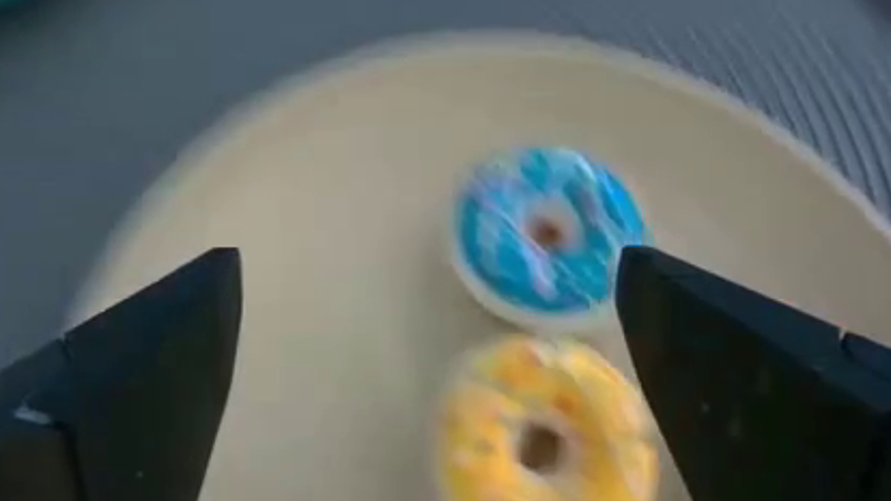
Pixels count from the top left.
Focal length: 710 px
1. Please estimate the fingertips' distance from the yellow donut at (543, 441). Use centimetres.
6.7 centimetres
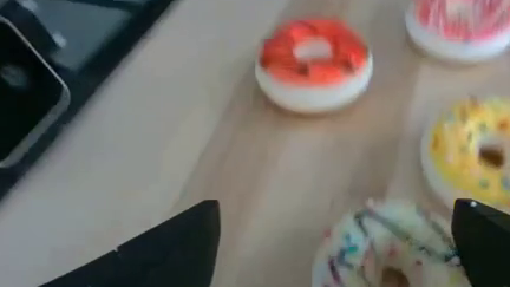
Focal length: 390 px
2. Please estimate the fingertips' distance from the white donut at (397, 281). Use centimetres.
2.1 centimetres
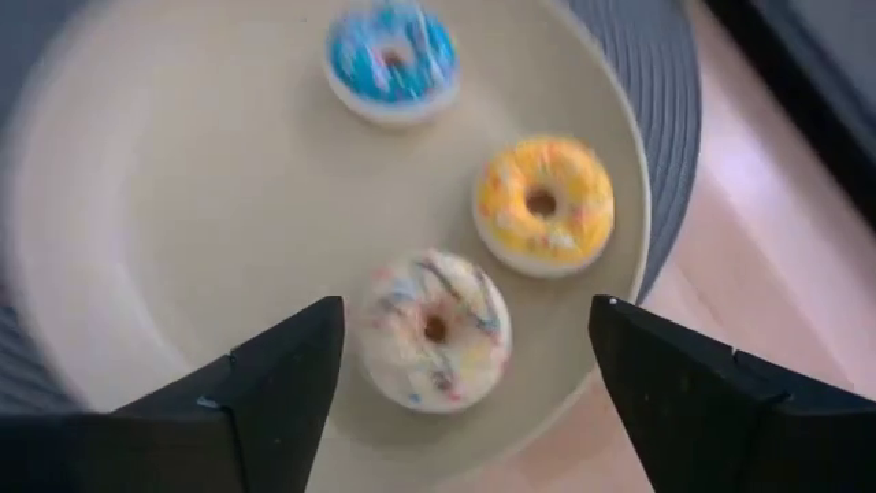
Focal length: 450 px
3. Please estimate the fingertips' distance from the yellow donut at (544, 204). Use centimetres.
6.5 centimetres
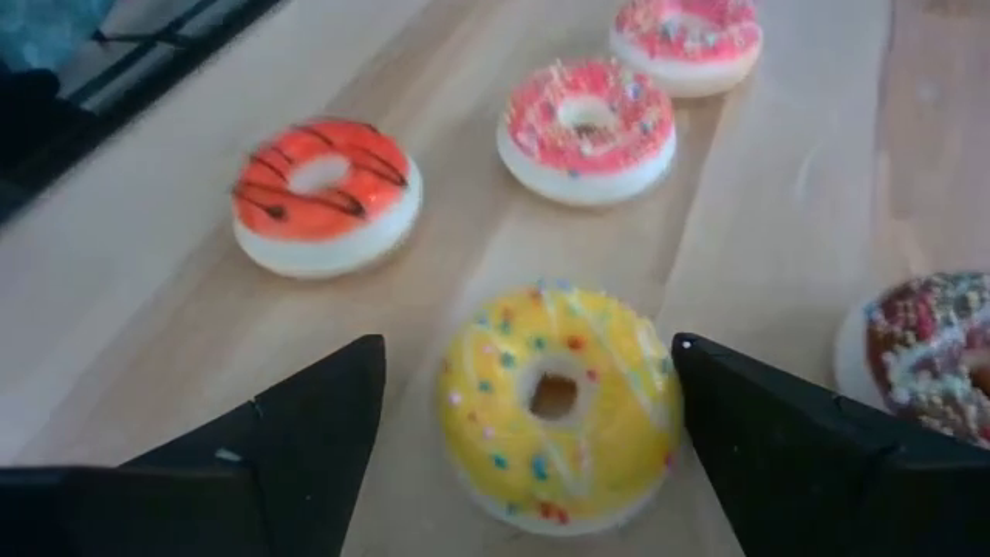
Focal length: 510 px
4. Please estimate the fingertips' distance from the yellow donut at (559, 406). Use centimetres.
1.4 centimetres
